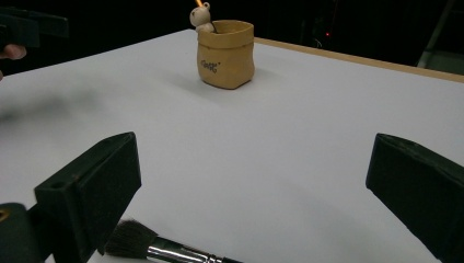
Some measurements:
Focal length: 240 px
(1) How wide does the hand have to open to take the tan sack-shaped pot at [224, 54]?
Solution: 3.0 in.
